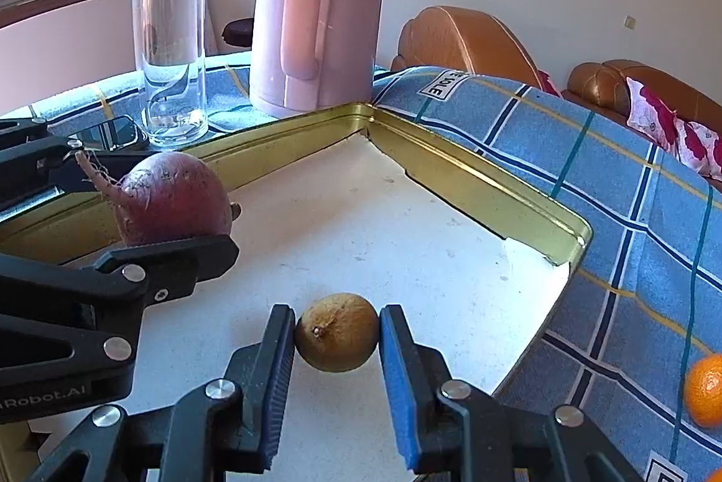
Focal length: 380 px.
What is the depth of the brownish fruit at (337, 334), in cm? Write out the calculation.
Real size ≈ 2.4 cm
Edges: (337, 294), (337, 372)
Size in the image = 372 - 294 = 78 px
Distance = focal length * real size / size in the image = 380 * 2.4 / 78 = 11.7 cm
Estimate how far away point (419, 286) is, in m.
0.20
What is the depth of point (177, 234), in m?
0.13
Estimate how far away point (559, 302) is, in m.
0.14
